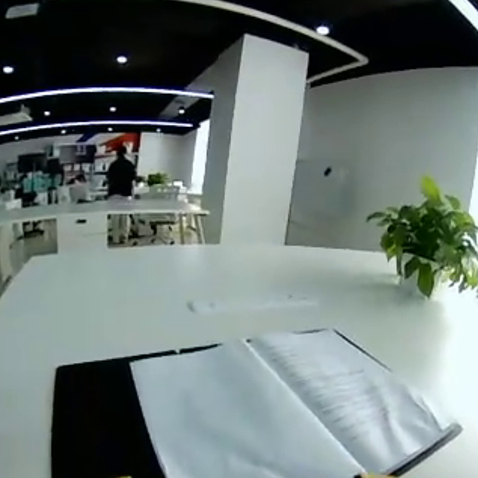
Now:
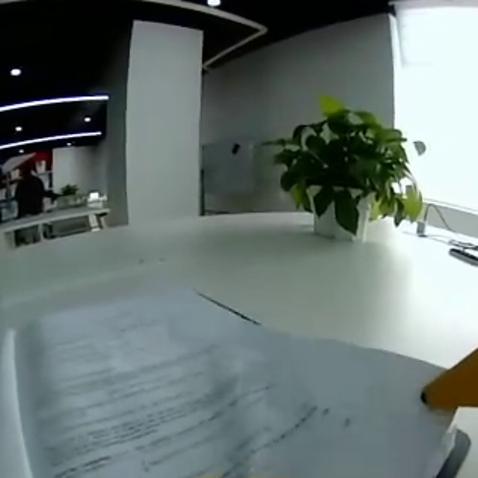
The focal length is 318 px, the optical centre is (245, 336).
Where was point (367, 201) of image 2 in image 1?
[441, 274]
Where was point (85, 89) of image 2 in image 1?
[185, 85]
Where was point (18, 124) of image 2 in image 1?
[113, 105]
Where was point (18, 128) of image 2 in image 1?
[112, 109]
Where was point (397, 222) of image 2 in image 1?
[460, 290]
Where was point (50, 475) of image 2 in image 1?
[322, 414]
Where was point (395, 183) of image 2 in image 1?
[465, 260]
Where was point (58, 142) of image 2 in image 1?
[148, 127]
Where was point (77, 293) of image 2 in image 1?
[262, 316]
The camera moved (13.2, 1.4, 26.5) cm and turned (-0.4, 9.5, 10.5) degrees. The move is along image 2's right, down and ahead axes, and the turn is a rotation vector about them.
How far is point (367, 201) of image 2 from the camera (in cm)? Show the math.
Same point in image 1: (441, 274)
Lens distortion: too large to triangulate
Depth ≈ 64.5 cm
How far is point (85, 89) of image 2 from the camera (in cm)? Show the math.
Same point in image 1: (185, 85)
Lens distortion: too large to triangulate
Depth ≈ 340.7 cm
